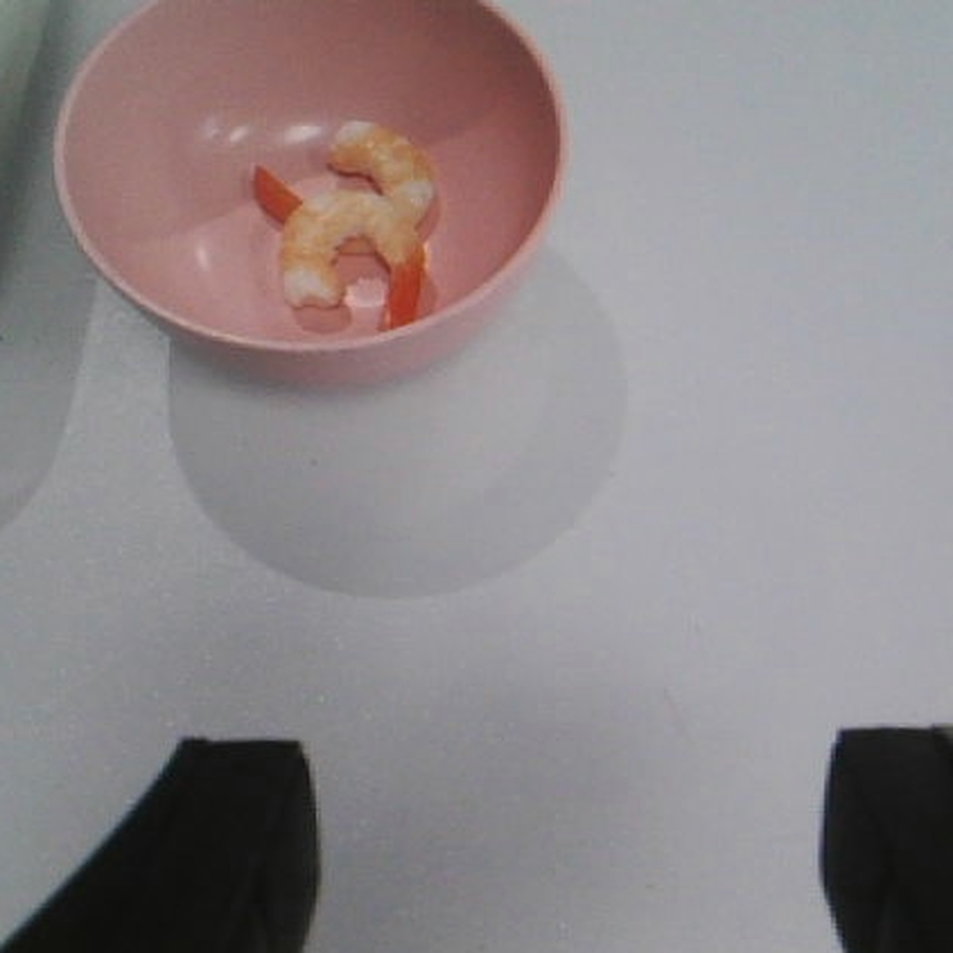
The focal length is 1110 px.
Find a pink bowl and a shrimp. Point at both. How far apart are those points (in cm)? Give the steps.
Pink bowl: pixel (206, 89), depth ≈ 33.0 cm
Shrimp: pixel (371, 152), depth ≈ 34.6 cm
Gap in the image plane ≈ 4.8 cm
Depth gap = 34.6 − 33.0 = 1.6 cm
Total distance = √(gap in the image plane² + depth gap²) = √(4.8² + 1.6²) = 5.1 cm
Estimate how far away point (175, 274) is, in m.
0.321
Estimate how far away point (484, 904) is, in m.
0.282
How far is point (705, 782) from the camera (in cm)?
29.7
